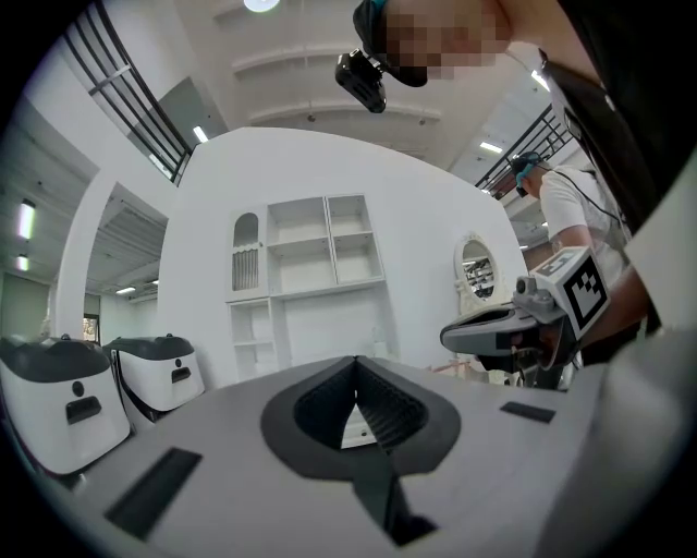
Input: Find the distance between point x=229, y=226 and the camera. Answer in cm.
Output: 96.2 cm
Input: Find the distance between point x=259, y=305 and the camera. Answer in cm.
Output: 109.1 cm
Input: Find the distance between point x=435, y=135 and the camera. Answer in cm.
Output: 369.1 cm
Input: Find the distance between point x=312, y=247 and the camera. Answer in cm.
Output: 112.5 cm
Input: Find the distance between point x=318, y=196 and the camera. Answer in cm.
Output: 106.5 cm
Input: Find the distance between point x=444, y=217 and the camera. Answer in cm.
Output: 146.0 cm
